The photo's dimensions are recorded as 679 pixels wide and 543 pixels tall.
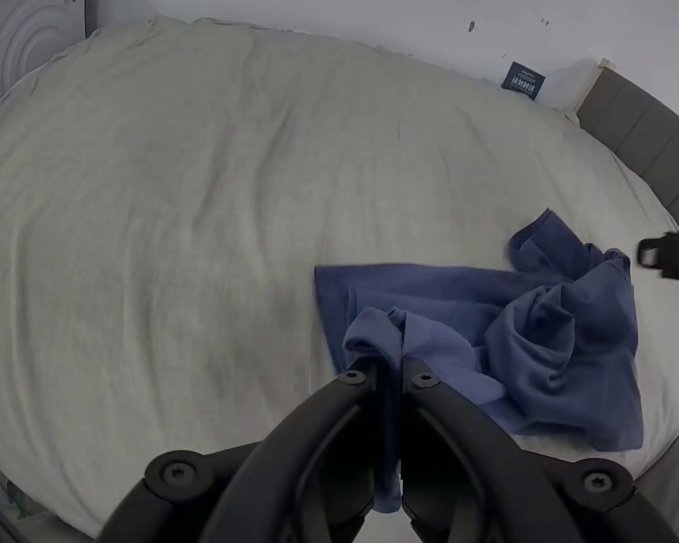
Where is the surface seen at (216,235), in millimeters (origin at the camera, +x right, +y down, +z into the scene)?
(-106, -27, 235)

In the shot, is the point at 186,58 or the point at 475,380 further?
the point at 186,58

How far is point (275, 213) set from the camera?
260mm

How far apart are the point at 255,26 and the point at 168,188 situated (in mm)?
826

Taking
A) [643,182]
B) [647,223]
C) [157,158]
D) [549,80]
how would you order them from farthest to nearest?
[549,80], [643,182], [647,223], [157,158]

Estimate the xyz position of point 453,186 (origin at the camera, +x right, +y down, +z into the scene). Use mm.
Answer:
(144, -108, 336)

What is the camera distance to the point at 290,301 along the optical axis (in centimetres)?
21.8

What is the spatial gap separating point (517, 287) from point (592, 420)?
14.6cm

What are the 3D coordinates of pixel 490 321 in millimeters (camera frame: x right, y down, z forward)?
(128, 46, 225)

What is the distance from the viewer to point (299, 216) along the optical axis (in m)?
0.264

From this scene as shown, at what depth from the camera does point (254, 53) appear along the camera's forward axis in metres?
0.487

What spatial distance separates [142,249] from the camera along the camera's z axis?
0.214 m

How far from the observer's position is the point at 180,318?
0.636 ft

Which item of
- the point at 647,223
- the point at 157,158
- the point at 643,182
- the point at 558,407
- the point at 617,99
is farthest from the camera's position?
the point at 617,99

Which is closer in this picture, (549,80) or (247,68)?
(247,68)

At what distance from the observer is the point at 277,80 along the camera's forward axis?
41.3cm

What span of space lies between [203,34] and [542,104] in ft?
4.280

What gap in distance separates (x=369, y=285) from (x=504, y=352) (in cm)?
11.9

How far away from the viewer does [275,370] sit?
18.8 centimetres

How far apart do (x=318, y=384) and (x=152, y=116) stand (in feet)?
1.271

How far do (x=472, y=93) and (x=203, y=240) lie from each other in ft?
2.472

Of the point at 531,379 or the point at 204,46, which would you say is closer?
the point at 531,379

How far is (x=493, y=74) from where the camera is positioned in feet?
2.731
